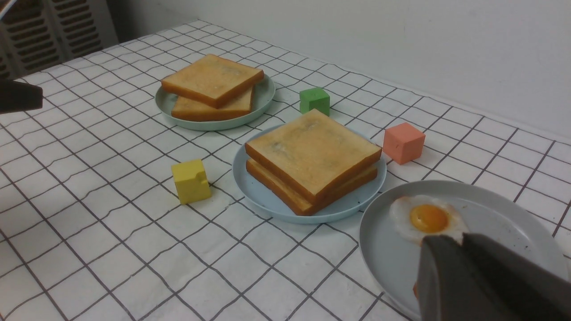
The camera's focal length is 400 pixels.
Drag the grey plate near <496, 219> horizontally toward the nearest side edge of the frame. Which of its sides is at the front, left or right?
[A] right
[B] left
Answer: A
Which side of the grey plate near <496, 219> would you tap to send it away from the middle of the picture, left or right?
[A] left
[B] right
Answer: A
